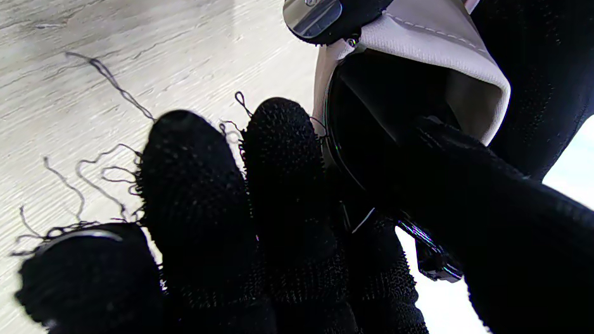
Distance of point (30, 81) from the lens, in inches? That's 7.5 in.
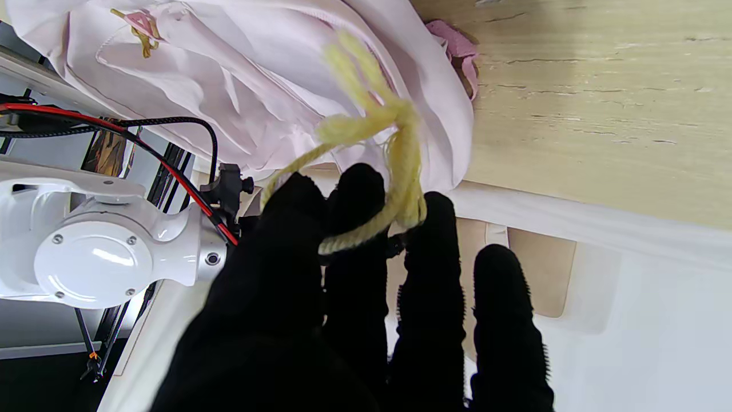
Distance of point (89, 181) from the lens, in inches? That's 9.7 in.
